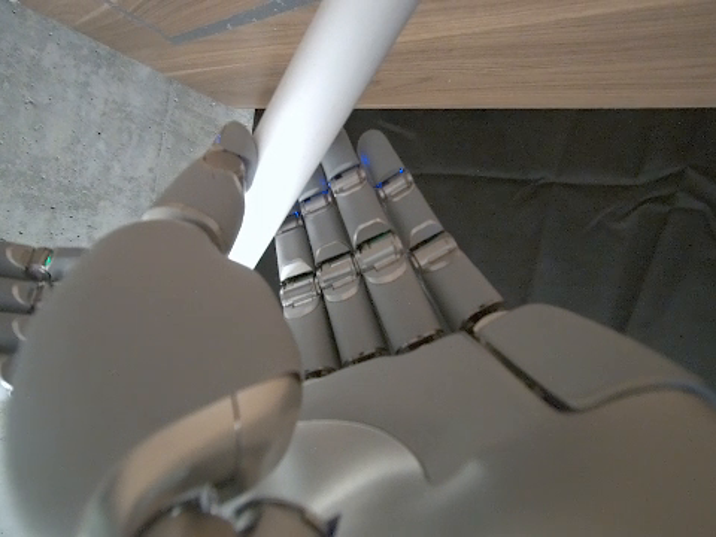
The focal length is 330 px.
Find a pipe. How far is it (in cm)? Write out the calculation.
Location: (305, 103)
Edges: (272, 98), (334, 136)
Size in the image = sqrt((334 - 272)^2 + (136 - 98)^2) = 73 px
Actual size ≈ 2.3 cm
Distance from the camera = focal length * actual size / size in the image = 330 * 2.3 / 73 = 10.4 cm
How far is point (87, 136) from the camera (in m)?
0.66
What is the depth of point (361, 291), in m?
0.11
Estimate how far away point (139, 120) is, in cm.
71.4
